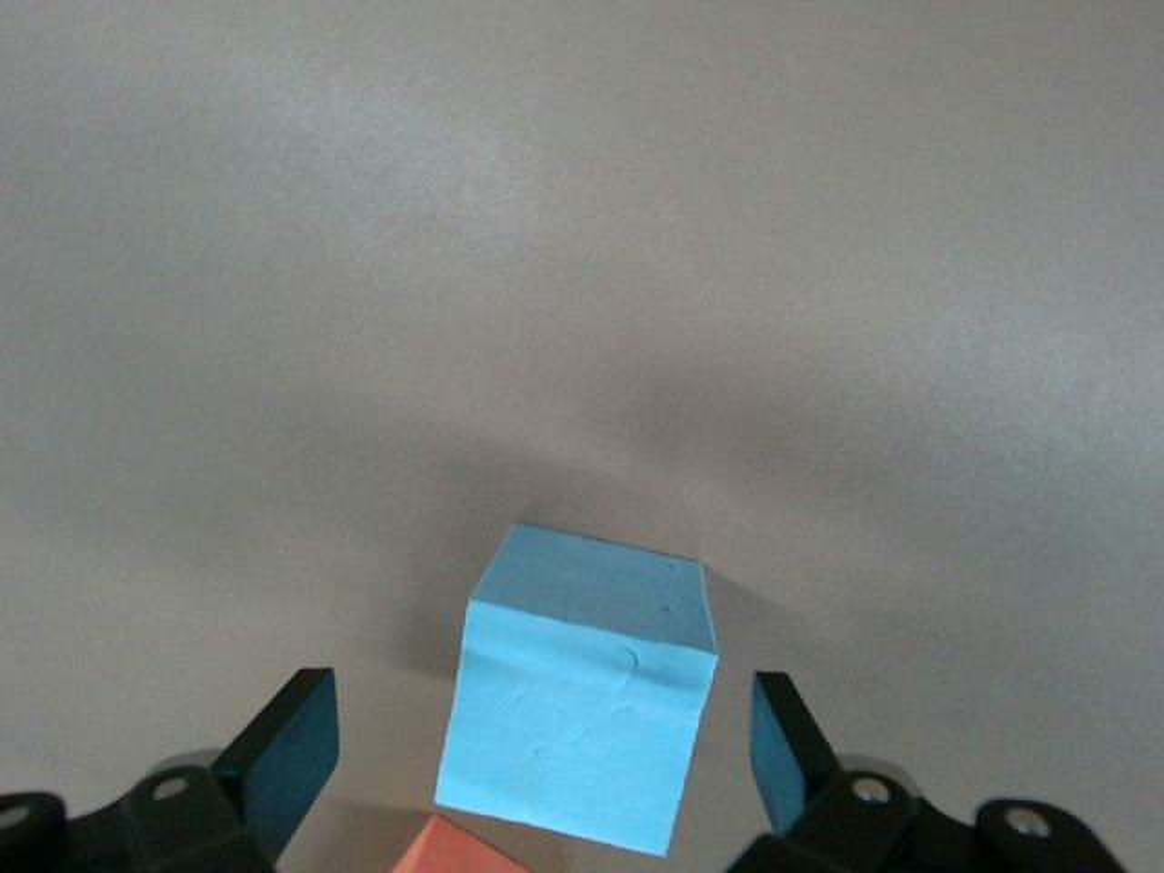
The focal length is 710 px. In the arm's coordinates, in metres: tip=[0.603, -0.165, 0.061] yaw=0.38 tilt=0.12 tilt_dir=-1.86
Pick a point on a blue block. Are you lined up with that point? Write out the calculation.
Blue block: pixel (588, 646)
Spot straight below the gripper: (548, 692)
Gap right in the image ≈ 0.010 m
Gap up in the image ≈ 0.012 m
Image right, in the arm's axes = (cos(yaw), sin(yaw)) = (cos(0.38), sin(0.38)) = (0.929, 0.371)
Image up, in the arm's axes = (-sin(yaw), cos(yaw)) = (-0.371, 0.929)
Move = gap right × image right + gap up × image up = 0.010 × (0.929, 0.371) + 0.012 × (-0.371, 0.929) = (0.005, 0.015) m
Target = tip + move = (0.603, -0.165) + (0.005, 0.015) = (0.608, -0.150) m
Distance to move = √(0.005² + 0.015²) = 0.016 m
Lined up (within 0.02 m)? 0.016 < 0.02, so yes
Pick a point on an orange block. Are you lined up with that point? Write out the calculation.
Orange block: pixel (442, 846)
Spot straight below the gripper: (548, 692)
Gap right in the image ≈ -0.045 m
Gap up in the image ≈ -0.089 m
Image right, in the arm's axes = (cos(yaw), sin(yaw)) = (cos(0.38), sin(0.38)) = (0.929, 0.371)
Image up, in the arm's axes = (-sin(yaw), cos(yaw)) = (-0.371, 0.929)
Move = gap right × image right + gap up × image up = -0.045 × (0.929, 0.371) + (-0.089) × (-0.371, 0.929) = (-0.009, -0.099) m
Target = tip + move = (0.603, -0.165) + (-0.009, -0.099) = (0.594, -0.264) m
Distance to move = √((-0.009)² + (-0.099)²) = 0.099 m
Lined up (within 0.02 m)? 0.099 ≥ 0.02, so no
